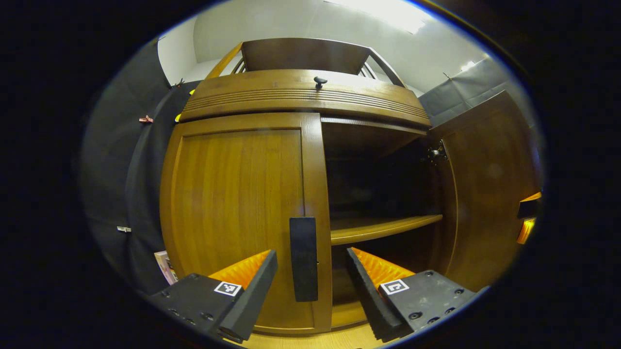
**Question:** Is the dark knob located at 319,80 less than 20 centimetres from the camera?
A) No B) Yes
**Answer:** A) No

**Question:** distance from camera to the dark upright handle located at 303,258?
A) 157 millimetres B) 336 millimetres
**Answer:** A) 157 millimetres

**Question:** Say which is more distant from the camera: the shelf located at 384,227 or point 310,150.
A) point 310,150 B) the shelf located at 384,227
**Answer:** B) the shelf located at 384,227

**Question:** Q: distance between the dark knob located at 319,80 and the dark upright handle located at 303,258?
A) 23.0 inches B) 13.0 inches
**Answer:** B) 13.0 inches

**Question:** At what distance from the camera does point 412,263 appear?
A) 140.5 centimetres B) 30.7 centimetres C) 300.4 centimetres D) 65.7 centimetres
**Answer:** B) 30.7 centimetres

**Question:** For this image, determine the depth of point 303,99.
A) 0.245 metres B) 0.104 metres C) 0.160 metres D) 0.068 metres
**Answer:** A) 0.245 metres

